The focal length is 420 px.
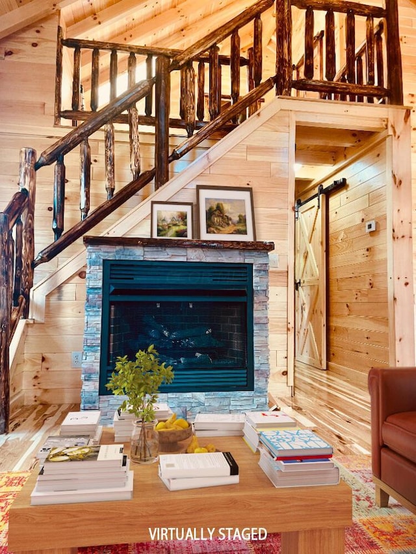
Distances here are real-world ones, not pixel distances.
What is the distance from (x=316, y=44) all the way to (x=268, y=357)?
17.6ft

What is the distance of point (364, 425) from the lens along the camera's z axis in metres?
2.92

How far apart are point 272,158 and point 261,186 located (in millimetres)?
274

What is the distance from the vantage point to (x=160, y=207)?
3430mm

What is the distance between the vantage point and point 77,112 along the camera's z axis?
3996 mm

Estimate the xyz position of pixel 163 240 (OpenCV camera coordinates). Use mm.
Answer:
(-312, -255, 2928)

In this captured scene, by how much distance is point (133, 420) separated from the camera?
1.41 meters

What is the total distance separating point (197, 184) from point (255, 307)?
1.22 metres

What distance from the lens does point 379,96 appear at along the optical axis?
4.09m

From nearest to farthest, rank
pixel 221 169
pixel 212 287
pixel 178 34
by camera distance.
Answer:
pixel 212 287 < pixel 221 169 < pixel 178 34

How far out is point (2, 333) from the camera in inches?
106

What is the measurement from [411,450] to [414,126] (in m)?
4.03

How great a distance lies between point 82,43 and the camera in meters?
3.97

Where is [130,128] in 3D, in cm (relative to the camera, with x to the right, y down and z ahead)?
(-70, -133, 374)

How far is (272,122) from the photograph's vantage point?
12.4 feet

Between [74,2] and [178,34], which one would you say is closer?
[74,2]

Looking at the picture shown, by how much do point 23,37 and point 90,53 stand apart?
60.4 inches

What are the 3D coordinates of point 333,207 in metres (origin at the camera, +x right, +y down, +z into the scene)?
(1.62, -0.90, 5.37)

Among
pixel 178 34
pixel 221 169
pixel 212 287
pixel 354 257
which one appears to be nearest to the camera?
pixel 212 287

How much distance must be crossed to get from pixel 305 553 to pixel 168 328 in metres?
2.08

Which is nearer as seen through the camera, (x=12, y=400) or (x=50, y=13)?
(x=12, y=400)

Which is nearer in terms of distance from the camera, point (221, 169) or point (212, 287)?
point (212, 287)

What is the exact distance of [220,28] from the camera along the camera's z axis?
3.81 metres
